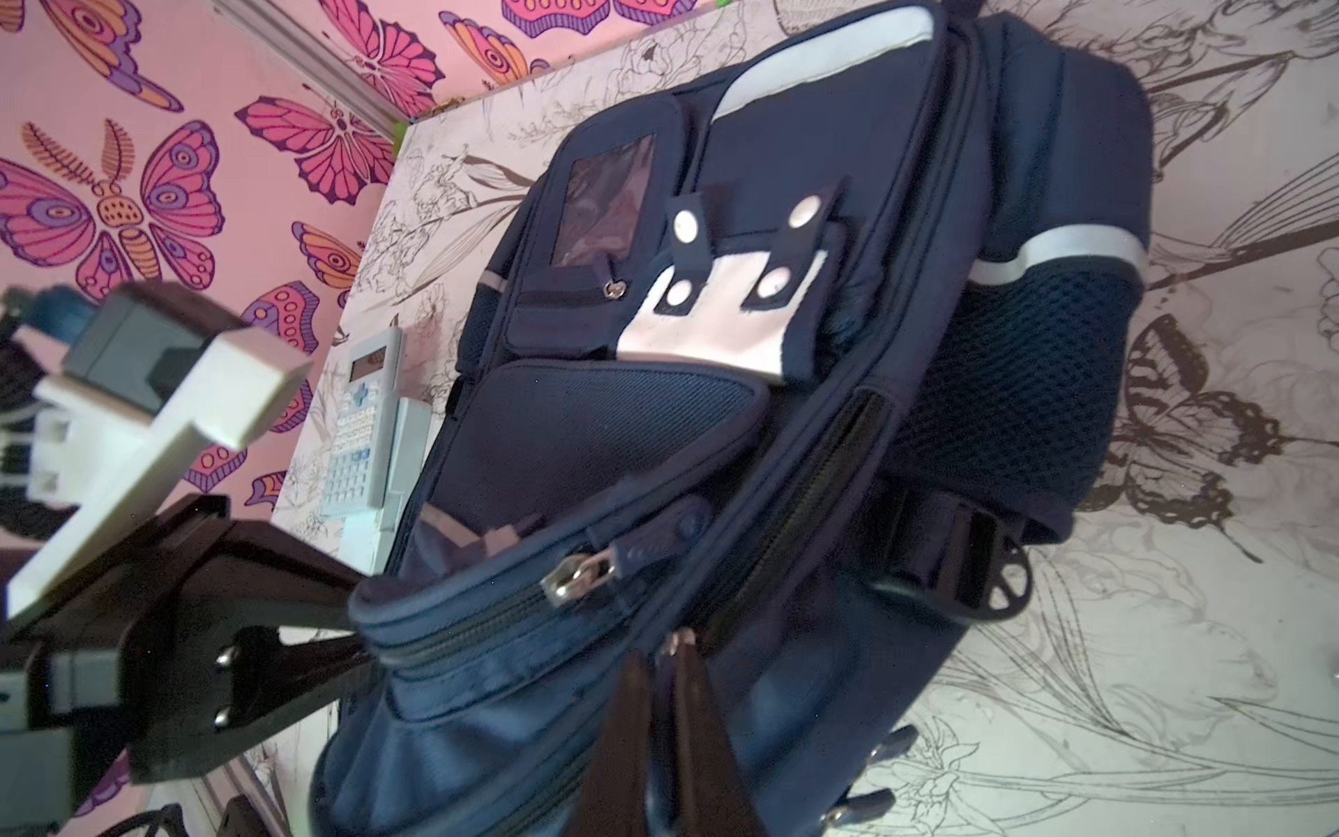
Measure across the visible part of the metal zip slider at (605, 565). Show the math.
True size ≈ 4.8 cm
Endpoints: (546, 596), (711, 511)
Apparent size = sqrt((711 - 546)^2 + (596 - 511)^2) = 186 px
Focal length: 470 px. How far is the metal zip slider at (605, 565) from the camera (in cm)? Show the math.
Depth = focal length * true size / apparent size = 470 * 4.8 / 186 = 12.1 cm
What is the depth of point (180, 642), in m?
0.145
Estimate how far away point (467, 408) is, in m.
0.316
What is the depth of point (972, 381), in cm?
15.0
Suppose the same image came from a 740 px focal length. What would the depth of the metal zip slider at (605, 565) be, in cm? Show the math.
Depth = focal length * true size / apparent size = 740 * 4.8 / 186 = 19.1 cm
